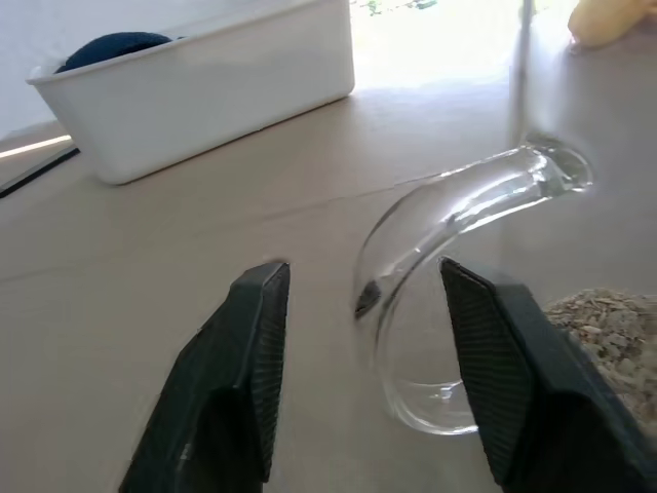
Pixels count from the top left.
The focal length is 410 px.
Check which of the surface at column 625, row 332 and the surface at column 345, row 118 is farther from the camera.
[a] the surface at column 625, row 332
[b] the surface at column 345, row 118
[b]
How far is the surface at column 220, row 55 from me, looking through this camera?
[a] 603mm
[b] 68mm
[c] 291mm
[d] 141mm
[c]
Guess how far the surface at column 464, row 48 is from the lens.
[a] 97mm
[b] 936mm
[c] 207mm
[d] 440mm
[d]
i need the depth for the surface at column 474, row 310
[a] 294mm
[b] 81mm
[c] 154mm
[b]
Give an estimate of the distance between the surface at column 625, row 332 and the surface at column 464, row 48.
[a] 162mm
[b] 256mm
[c] 405mm
[d] 640mm
[c]
Distance from camera to the surface at column 261, row 253: does it exceed 110mm?
[a] No
[b] Yes
[b]
